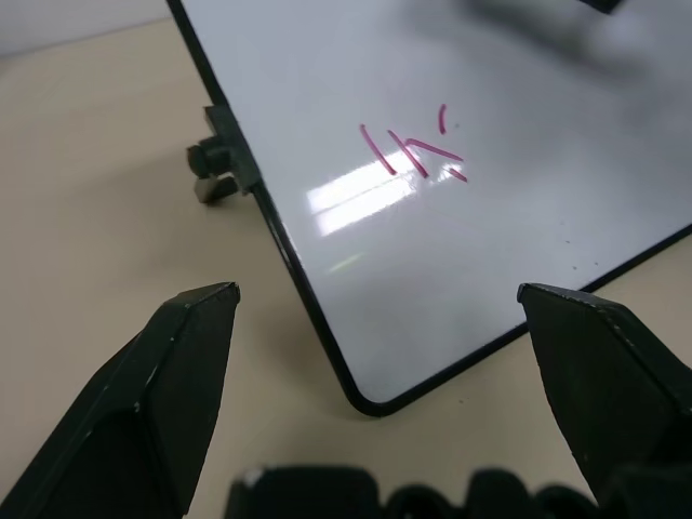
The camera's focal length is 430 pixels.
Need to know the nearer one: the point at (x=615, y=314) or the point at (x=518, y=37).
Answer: the point at (x=615, y=314)
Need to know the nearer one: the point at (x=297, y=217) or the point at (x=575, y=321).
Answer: the point at (x=575, y=321)
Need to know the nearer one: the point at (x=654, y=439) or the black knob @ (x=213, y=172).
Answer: the point at (x=654, y=439)
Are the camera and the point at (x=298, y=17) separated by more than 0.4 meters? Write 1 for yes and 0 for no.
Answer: 0
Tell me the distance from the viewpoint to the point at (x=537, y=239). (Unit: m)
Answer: 0.186 meters
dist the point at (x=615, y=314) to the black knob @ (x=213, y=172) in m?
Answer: 0.127 meters
